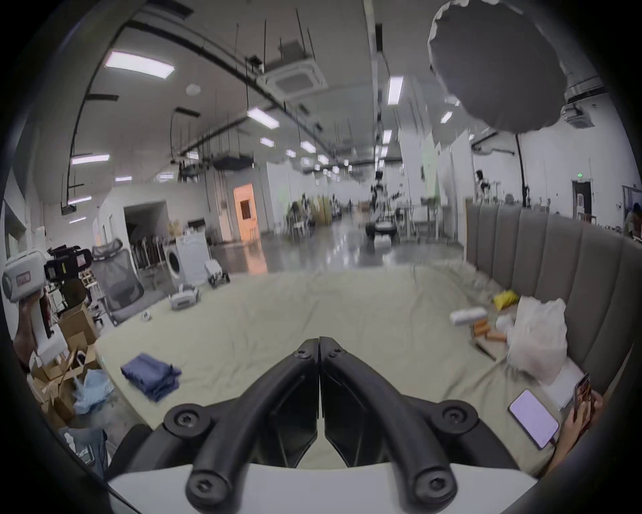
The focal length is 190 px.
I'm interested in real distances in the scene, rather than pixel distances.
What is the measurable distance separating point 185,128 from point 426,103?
9216 mm

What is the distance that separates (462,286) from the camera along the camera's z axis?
0.699m

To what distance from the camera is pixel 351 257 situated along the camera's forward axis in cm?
329.5

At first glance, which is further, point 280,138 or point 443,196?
point 280,138

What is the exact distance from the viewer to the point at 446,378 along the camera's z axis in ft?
1.084

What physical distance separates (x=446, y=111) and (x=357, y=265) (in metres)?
7.444

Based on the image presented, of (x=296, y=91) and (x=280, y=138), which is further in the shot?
(x=280, y=138)

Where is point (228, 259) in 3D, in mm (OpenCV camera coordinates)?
(-2461, 45, 4649)

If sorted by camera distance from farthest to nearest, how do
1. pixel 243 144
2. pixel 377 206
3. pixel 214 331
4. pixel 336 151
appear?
pixel 336 151, pixel 243 144, pixel 377 206, pixel 214 331

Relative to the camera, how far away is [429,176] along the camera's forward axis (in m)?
3.451

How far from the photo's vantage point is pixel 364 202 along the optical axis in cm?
707.7

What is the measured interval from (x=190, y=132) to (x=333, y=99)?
232.36 inches

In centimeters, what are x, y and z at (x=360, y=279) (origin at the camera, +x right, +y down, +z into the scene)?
(21.2, 11.9, 100.6)

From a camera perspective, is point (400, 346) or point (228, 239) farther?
point (228, 239)

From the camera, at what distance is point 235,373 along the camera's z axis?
17.61 inches

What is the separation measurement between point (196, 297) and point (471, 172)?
3227 mm

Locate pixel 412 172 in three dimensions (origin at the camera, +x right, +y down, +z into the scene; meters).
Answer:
(2.829, -2.614, 5.075)

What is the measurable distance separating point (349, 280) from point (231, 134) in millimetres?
8156

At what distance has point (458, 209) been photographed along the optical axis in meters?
2.699

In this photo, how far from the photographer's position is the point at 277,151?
285.56 inches

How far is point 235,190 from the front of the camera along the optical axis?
7.193m

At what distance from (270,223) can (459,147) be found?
6668 millimetres

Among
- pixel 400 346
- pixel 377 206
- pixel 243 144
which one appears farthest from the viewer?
pixel 243 144
